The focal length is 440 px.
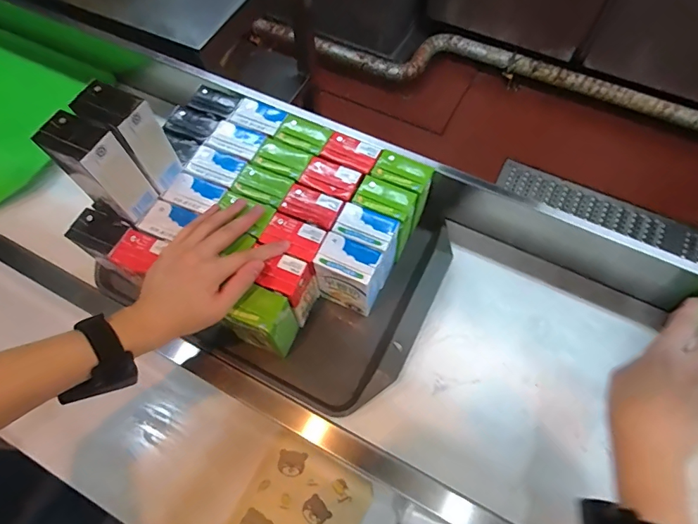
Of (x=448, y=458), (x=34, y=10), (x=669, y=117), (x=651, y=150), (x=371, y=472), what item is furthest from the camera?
(x=651, y=150)

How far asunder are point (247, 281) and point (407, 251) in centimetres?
23.4

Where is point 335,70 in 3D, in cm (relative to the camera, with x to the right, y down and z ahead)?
(-4.1, -59.7, 136.8)

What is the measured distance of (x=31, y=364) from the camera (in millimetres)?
345

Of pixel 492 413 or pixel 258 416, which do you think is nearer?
pixel 492 413

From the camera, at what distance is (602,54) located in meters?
2.101

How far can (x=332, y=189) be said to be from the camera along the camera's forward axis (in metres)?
0.485

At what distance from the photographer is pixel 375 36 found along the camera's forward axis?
62.76 inches

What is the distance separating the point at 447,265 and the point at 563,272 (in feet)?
0.540

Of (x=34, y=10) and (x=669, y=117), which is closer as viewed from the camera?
(x=34, y=10)

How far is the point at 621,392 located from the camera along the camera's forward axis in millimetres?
369

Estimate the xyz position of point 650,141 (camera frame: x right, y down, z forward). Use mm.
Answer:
(1060, -422, 1539)

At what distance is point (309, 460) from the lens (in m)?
0.562

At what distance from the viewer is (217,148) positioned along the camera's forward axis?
1.680 ft

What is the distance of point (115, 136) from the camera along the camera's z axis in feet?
1.300

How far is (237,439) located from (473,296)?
1.162 feet

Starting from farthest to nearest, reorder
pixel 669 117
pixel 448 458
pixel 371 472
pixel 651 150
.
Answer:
1. pixel 651 150
2. pixel 669 117
3. pixel 371 472
4. pixel 448 458

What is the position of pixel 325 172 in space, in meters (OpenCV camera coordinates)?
(-0.027, -0.101, 0.498)

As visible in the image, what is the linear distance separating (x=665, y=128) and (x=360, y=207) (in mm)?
1534

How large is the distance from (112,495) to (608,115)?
1.806 meters

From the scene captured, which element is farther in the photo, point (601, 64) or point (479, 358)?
point (601, 64)

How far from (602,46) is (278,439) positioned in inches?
92.48

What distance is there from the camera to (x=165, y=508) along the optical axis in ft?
1.789
